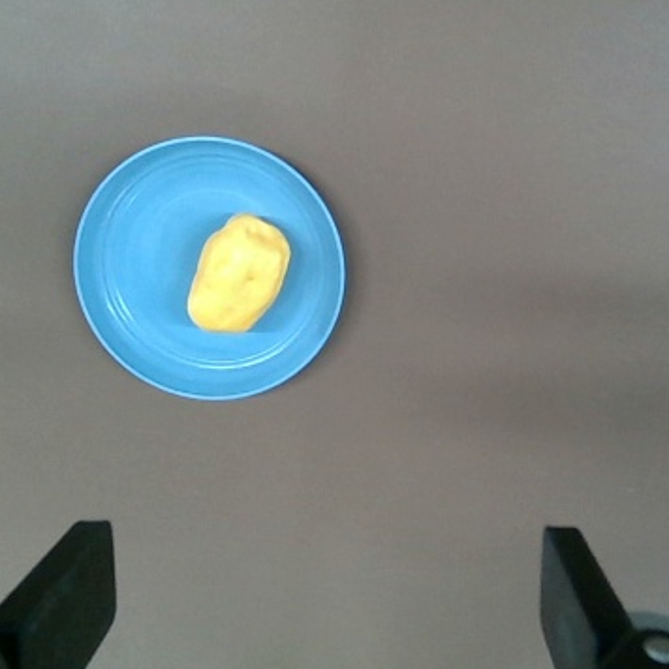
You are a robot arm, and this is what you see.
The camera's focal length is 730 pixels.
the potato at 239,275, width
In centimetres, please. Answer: 6.1 cm or so.
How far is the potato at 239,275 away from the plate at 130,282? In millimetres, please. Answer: I get 105 mm.
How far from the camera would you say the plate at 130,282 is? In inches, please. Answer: Approximately 21.7 in.
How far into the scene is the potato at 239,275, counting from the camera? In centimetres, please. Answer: 50.2 cm from the camera.
